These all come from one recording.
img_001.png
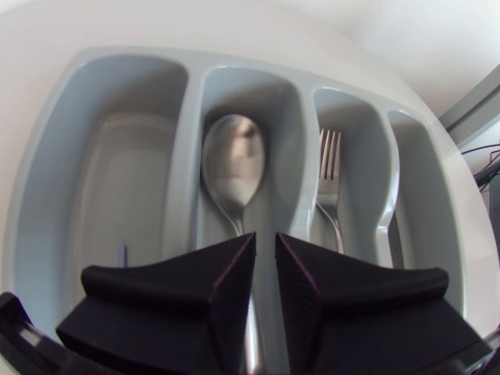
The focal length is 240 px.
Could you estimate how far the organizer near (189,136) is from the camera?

10.2 cm

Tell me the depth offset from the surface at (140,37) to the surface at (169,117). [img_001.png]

-4.9 cm

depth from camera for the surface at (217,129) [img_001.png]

14.2 cm

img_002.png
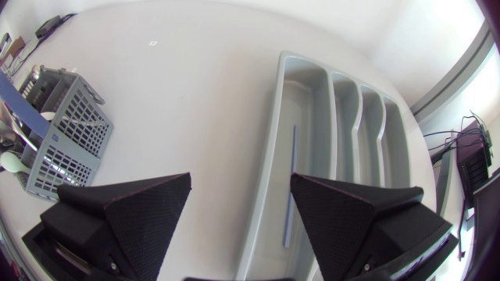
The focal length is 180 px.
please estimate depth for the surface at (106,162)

20.4 cm

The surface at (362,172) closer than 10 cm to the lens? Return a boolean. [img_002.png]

false

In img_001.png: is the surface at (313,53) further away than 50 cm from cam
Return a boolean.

false

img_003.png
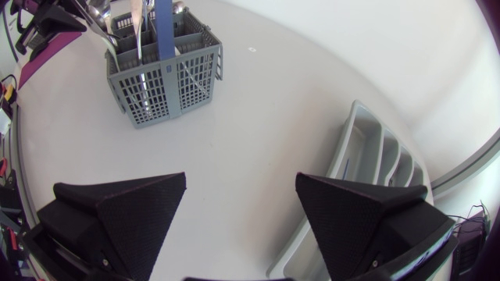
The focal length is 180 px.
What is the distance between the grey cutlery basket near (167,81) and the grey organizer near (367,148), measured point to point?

37.2 cm

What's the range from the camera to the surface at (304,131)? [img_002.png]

26.9 cm

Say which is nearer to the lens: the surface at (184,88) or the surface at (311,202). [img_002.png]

the surface at (311,202)

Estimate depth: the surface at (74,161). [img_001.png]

12.1 cm

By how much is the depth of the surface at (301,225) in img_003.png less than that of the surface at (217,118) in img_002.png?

7.3 cm

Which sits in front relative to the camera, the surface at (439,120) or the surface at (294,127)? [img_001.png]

the surface at (294,127)

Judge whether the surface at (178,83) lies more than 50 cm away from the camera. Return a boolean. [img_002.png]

false

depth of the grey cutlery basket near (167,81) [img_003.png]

20.1 cm

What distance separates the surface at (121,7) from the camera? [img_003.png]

52.2 cm

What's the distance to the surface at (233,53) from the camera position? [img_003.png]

40.1 cm

